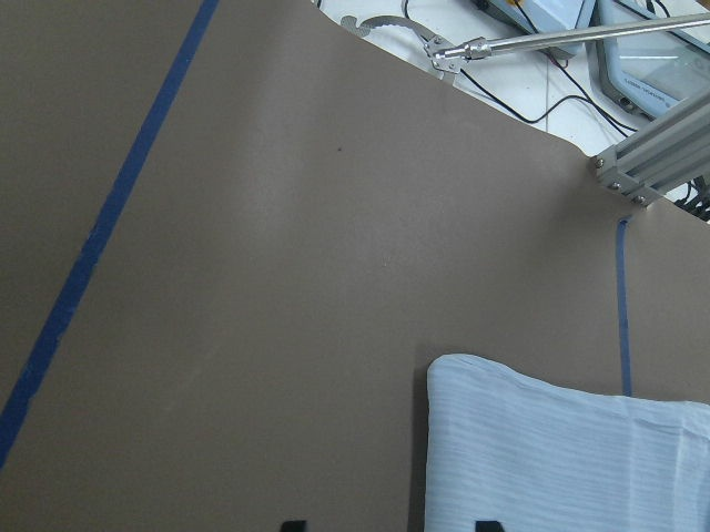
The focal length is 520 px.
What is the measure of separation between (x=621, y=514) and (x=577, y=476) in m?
0.045

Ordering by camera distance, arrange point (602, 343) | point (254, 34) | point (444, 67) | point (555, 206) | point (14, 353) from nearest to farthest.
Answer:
point (14, 353)
point (254, 34)
point (602, 343)
point (555, 206)
point (444, 67)

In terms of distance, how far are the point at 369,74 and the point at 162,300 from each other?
0.810 ft

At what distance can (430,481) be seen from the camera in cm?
31.2

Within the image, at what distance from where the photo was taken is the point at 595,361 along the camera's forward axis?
0.407m

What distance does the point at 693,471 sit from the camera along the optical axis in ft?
1.344

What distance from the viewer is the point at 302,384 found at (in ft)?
0.989

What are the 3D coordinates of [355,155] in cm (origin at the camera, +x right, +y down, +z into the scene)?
(0.0, -8.4, 38.0)

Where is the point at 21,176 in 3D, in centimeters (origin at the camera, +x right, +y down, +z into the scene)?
(-17.9, -5.0, 27.6)

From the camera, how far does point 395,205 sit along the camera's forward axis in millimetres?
379

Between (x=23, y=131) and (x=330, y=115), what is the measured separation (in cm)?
19.5

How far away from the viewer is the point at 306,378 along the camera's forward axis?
11.95 inches

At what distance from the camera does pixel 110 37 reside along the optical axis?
328 millimetres

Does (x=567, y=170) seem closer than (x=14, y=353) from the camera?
No

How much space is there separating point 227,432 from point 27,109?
0.214 meters

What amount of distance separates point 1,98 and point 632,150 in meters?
0.474

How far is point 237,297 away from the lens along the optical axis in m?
0.304

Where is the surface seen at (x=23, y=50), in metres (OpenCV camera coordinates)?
(-0.195, -0.129, 0.301)

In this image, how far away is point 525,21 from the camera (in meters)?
0.678

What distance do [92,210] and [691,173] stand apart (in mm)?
474

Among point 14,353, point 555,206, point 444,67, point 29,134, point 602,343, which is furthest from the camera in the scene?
point 444,67

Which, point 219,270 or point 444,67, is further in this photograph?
point 444,67

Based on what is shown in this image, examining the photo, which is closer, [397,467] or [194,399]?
[194,399]
